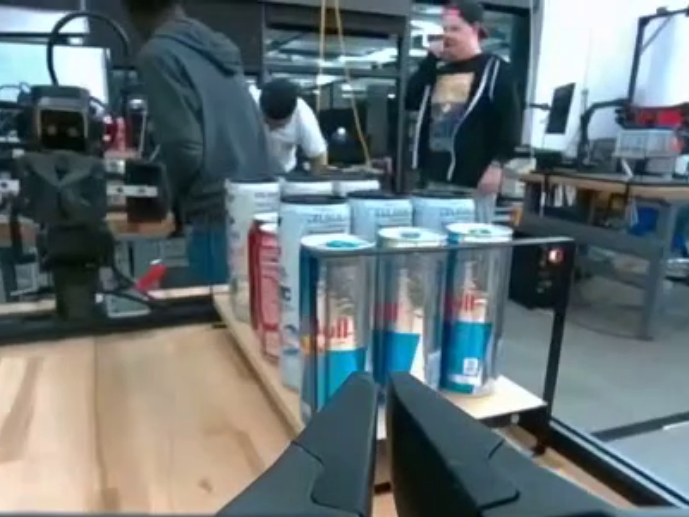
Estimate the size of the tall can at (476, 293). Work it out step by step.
True span ≈ 13.6 cm
Endpoints: (472, 394), (479, 224)
Span in the image = √((479 − 472)² + (394 − 224)²) = 170 px
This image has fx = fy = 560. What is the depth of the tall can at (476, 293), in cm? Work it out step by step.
Distance from the camera = focal length × true span ÷ span in the image = 560 × 13.6 ÷ 170 = 44.8 cm
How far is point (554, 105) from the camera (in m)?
3.864
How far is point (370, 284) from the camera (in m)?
0.381
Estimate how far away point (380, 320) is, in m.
0.419
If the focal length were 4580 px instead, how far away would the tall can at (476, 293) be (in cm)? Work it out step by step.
Distance from the camera = focal length × true span ÷ span in the image = 4580 × 13.6 ÷ 170 = 366.4 cm
